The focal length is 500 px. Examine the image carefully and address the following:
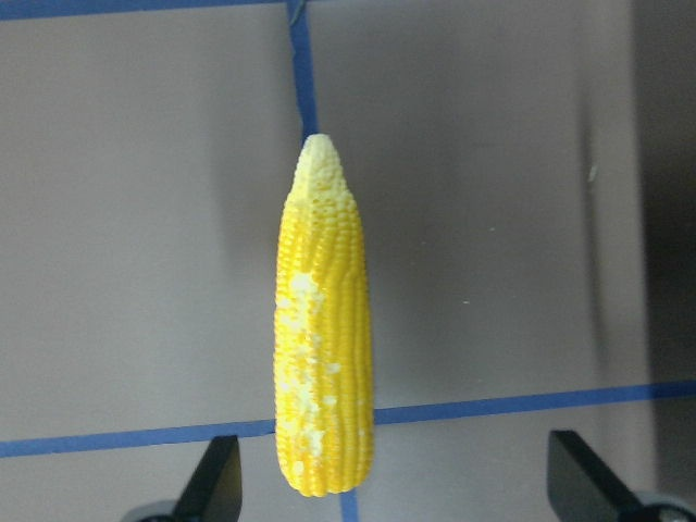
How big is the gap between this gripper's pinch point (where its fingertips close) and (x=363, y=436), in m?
0.103

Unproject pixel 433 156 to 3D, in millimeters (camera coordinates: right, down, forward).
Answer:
(46, -60, 281)

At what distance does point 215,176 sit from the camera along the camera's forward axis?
10.90 inches

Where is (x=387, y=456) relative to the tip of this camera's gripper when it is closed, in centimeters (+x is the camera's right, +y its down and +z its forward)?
(1.0, 6.0, 14.7)

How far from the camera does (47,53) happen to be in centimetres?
26.3

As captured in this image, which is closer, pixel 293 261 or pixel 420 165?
pixel 293 261

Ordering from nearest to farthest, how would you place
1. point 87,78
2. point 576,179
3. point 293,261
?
1. point 293,261
2. point 87,78
3. point 576,179

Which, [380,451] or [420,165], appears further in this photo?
[380,451]

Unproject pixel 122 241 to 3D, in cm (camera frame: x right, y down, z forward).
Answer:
(-12.7, -1.2, 28.0)

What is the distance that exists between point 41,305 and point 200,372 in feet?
0.315

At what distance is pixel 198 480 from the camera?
0.120m

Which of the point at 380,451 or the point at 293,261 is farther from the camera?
the point at 380,451

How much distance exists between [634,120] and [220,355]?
0.271m

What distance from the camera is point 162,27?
10.38 inches

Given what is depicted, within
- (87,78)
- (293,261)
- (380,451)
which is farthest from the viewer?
(380,451)

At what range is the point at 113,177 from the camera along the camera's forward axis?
0.274 metres

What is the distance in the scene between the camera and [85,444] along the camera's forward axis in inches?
11.71

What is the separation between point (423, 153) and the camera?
0.280 metres

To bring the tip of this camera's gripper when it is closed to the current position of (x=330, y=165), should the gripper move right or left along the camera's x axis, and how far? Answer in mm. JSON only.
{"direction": "left", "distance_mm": 23}

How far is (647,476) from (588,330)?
0.347ft

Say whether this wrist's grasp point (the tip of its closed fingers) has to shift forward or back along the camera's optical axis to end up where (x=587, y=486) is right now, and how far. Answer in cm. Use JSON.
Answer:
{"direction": "back", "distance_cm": 4.0}

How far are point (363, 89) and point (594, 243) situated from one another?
0.520 feet

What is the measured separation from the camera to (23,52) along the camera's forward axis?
0.262 metres

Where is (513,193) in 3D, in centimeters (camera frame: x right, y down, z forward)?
(9.2, -4.0, 28.6)

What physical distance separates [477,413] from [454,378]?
2.7 cm

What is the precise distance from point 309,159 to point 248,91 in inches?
2.30

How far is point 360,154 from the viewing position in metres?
0.279
